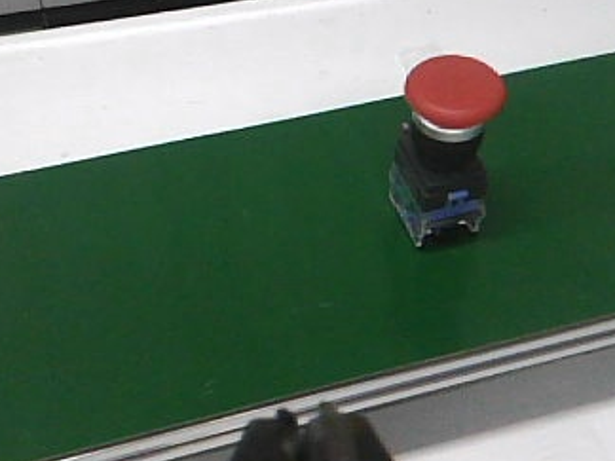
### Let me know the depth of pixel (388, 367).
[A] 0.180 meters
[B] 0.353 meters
[B]

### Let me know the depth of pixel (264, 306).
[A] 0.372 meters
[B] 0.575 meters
[A]

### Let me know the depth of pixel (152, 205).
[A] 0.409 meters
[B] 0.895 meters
[A]

